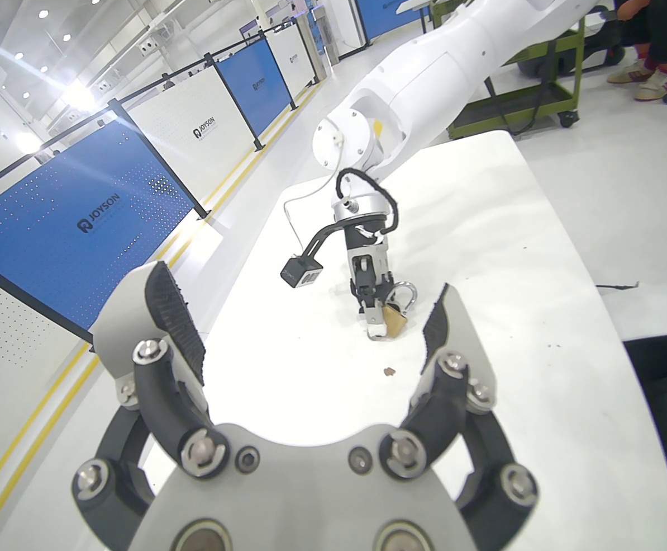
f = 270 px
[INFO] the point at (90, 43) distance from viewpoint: 3.30m
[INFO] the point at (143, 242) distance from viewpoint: 2.02m
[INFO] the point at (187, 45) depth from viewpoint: 3.87m
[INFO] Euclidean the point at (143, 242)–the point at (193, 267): 0.50m
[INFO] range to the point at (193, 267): 1.97m
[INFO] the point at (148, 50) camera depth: 3.68m
